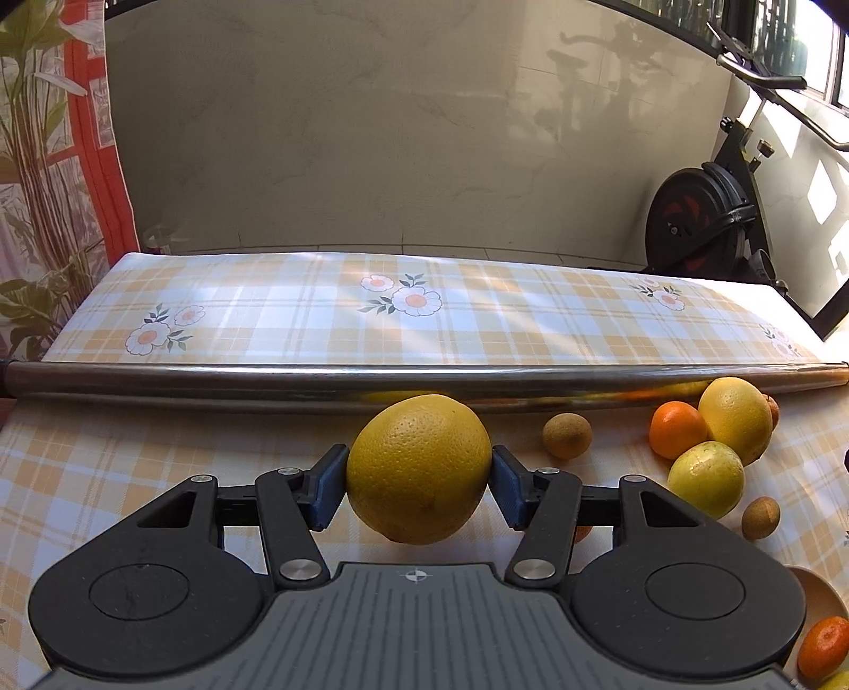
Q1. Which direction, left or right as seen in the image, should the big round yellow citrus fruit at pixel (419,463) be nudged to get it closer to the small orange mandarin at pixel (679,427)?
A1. right

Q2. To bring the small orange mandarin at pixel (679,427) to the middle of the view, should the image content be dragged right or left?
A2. left

